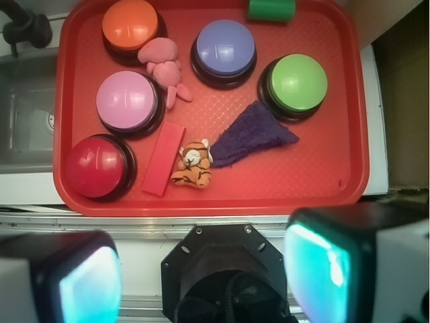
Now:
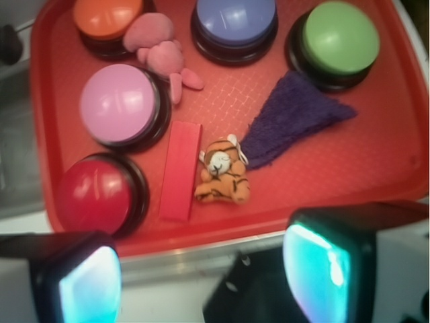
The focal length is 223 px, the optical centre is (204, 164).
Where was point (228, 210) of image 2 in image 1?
[194, 195]
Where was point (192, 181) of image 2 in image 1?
[170, 168]
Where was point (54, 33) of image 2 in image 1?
[82, 31]
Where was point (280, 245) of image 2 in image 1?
[226, 224]
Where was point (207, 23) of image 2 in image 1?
[203, 53]
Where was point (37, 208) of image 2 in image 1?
[43, 168]
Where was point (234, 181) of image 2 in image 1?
[200, 172]
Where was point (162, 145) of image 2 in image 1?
[153, 137]
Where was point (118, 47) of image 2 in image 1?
[132, 57]
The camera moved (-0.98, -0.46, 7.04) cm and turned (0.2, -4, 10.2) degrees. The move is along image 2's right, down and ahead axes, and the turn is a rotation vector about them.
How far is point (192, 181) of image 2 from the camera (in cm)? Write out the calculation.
Same point in image 1: (170, 168)
Lens distortion: small
With the camera's turn undone = (170, 168) rotated by (-0.2, 4, -10.2) degrees = (187, 173)
Disparity in y = 173 − 181 = -8 px, too small to triangulate
Depth ≈ 20.4 cm
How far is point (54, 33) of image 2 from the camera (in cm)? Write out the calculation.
Same point in image 1: (82, 31)
Lens distortion: too large to triangulate
Depth ≈ 23.1 cm
